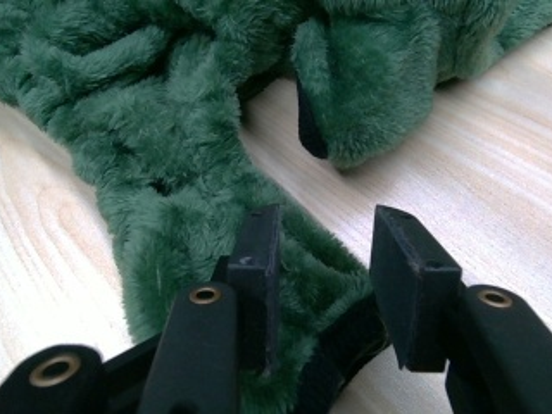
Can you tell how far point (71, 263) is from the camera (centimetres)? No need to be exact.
14 cm.

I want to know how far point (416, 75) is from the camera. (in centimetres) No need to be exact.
12 cm.

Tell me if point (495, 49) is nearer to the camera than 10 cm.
No.

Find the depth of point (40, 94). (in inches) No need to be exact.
6 in.

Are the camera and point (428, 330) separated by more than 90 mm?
No.

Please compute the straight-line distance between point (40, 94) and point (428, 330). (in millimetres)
151 mm.

